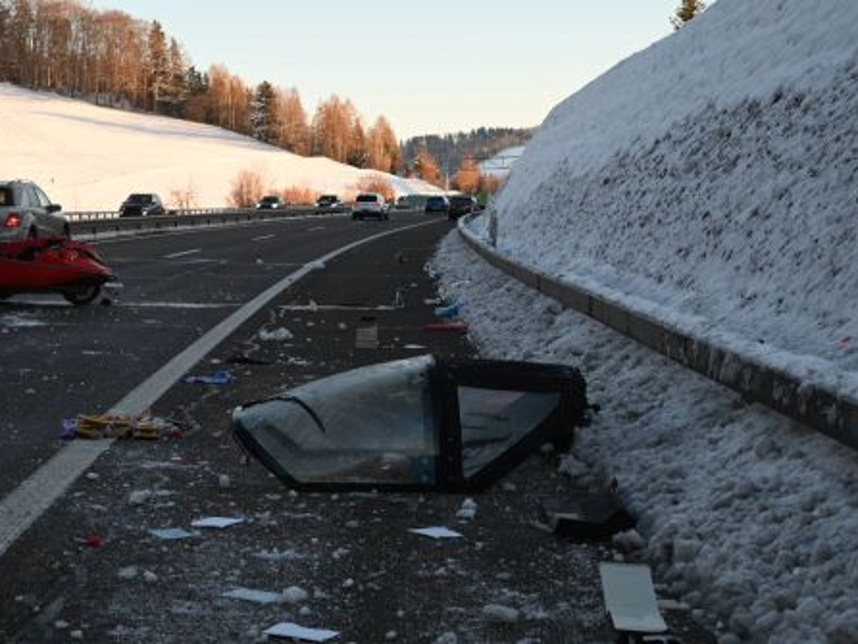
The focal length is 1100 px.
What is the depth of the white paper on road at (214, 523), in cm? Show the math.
Edges: (192, 521), (242, 522)
Physical size ≈ 22.8 cm
Size in pixels = √((242 − 192)² + (522 − 521)²) = 50 px
Distance from the camera = focal length × physical size ÷ size in pixels = 1100 × 22.8 ÷ 50 = 501.6 cm
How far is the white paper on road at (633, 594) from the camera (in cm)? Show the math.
Edges: (618, 562), (641, 633)
Physical size ≈ 27.3 cm
Size in pixels = √((641 − 618)² + (633 − 562)²) = 75 px
Distance from the camera = focal length × physical size ÷ size in pixels = 1100 × 27.3 ÷ 75 = 400.4 cm
